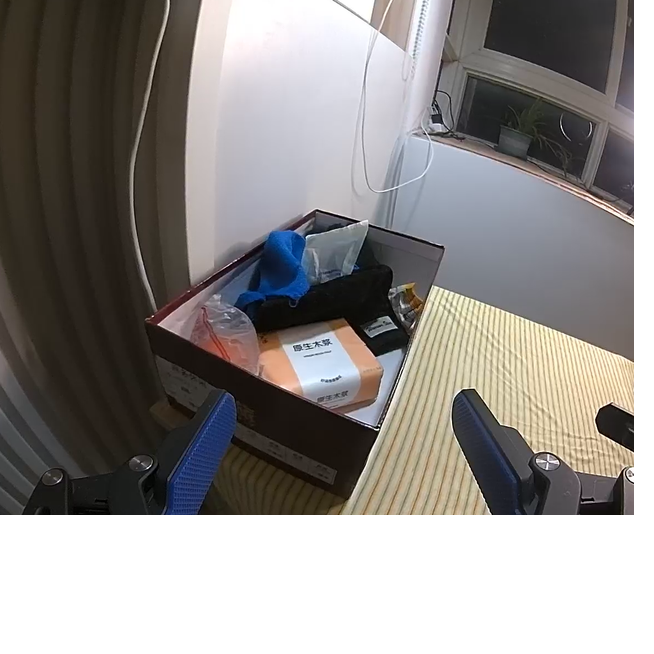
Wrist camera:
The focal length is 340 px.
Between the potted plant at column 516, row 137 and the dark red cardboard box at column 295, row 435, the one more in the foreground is the dark red cardboard box.
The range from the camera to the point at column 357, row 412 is 27.4 centimetres.
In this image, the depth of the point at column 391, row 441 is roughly 25.7 centimetres.
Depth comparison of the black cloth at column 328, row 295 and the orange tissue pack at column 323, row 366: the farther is the black cloth.
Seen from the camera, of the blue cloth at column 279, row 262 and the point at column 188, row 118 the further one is the blue cloth at column 279, row 262.
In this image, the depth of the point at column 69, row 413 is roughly 29.2 centimetres.
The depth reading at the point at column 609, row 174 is 104.4 centimetres.
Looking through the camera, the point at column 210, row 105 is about 23.6 centimetres away.
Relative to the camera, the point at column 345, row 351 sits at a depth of 29.2 centimetres.
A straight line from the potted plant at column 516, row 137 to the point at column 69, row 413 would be 151.4 centimetres long.
